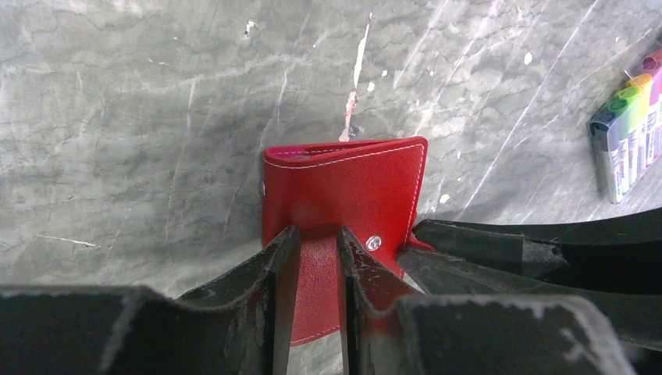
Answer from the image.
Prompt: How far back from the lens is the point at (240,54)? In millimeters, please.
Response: 119

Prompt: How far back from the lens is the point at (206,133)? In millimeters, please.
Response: 125

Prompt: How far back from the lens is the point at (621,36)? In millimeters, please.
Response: 235

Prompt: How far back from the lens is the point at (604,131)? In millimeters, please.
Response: 258

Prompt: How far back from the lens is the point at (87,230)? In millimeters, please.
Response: 118

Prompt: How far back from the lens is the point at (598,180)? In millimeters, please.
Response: 323

